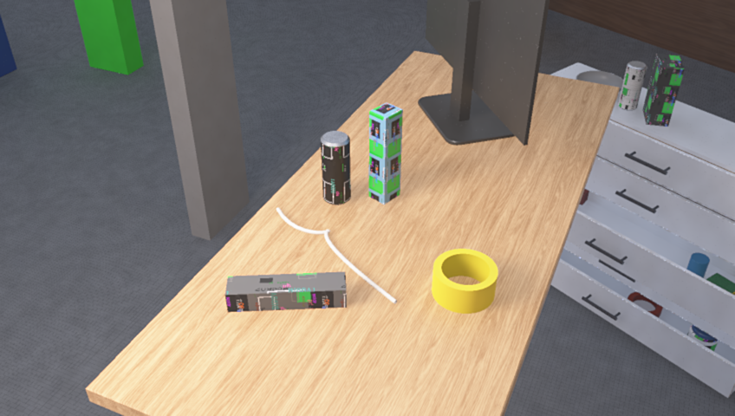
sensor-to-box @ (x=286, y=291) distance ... 1.09 m
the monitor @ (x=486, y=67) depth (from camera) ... 1.45 m
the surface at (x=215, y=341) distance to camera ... 1.05 m
